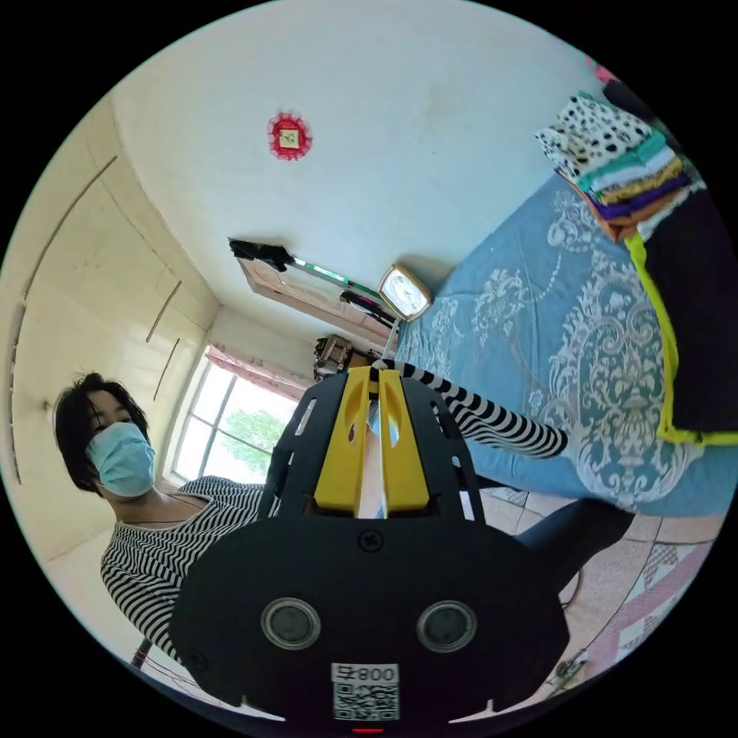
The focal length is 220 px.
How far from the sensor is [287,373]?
440.5 centimetres

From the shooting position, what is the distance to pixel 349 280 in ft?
7.465

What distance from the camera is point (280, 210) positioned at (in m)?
1.507

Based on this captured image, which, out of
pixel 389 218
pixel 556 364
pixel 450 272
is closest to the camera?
pixel 556 364

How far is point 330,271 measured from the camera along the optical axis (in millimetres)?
2222

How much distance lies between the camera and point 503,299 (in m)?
0.883

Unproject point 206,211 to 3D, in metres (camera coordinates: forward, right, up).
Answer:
(1.570, -1.864, 1.849)

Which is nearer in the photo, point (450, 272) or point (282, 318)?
point (450, 272)

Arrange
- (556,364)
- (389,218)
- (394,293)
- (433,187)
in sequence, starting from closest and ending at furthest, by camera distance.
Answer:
1. (556,364)
2. (433,187)
3. (389,218)
4. (394,293)

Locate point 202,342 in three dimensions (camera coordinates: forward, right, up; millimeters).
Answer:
(4073, -3912, 755)

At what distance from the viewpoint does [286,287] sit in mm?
2916

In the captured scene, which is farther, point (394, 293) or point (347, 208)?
point (394, 293)

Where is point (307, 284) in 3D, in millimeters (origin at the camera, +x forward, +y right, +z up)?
(2598, -835, 1173)

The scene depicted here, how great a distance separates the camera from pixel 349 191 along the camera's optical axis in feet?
3.987

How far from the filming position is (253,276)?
9.481 ft

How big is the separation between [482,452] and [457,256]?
58.22 inches

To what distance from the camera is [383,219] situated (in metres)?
1.388

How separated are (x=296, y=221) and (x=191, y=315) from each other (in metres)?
3.358

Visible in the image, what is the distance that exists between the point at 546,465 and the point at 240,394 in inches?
204.53

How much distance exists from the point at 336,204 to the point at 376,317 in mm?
1392

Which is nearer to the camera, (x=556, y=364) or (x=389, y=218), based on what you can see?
(x=556, y=364)

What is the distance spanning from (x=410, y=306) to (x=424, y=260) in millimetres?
508

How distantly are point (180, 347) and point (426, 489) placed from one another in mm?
5066
